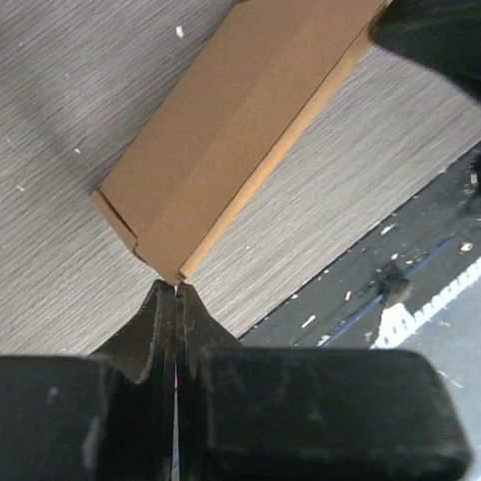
- Quick sanity check: is the box at [279, 55] closer than 4.8 centimeters to the end effector tips? Reply YES or NO.
- NO
